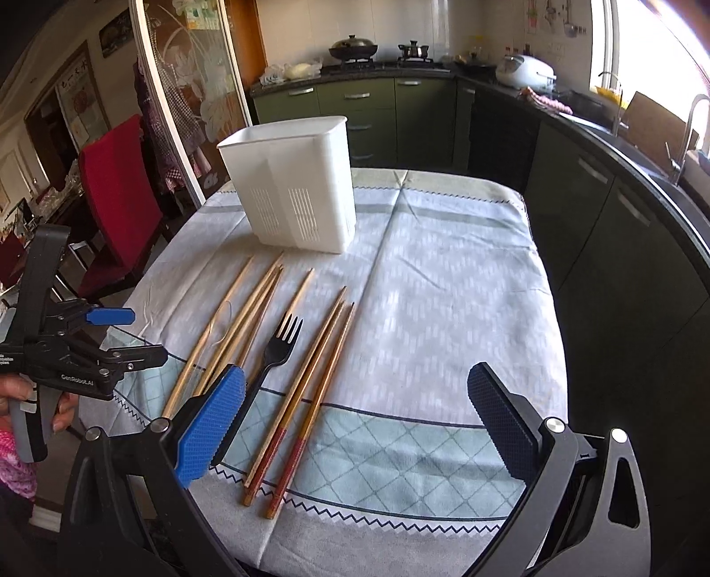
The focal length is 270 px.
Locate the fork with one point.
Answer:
(275, 351)

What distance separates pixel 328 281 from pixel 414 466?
0.701ft

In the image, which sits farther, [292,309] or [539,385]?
[292,309]

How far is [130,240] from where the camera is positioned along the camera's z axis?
0.860 meters

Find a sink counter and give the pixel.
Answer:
(621, 187)

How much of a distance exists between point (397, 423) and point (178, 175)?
147.3 cm

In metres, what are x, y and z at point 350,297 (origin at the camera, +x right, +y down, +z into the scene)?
(-0.003, 0.004, 0.295)

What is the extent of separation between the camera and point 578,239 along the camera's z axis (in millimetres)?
626

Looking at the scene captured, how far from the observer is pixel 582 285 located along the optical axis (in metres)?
0.627

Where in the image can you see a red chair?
(120, 200)

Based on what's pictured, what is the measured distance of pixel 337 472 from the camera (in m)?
0.184

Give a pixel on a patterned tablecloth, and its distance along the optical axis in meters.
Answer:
(444, 288), 0.288 meters

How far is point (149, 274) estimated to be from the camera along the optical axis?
1.219 feet

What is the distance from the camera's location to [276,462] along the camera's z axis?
193 mm

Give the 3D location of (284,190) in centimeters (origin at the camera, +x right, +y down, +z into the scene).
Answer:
(-7.4, -11.2, 27.6)

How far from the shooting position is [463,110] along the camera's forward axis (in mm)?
1261

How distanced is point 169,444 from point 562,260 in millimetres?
1039

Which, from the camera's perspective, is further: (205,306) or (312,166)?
(205,306)

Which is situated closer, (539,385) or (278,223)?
(539,385)

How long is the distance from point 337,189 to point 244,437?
0.256m

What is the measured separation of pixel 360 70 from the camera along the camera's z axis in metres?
1.275
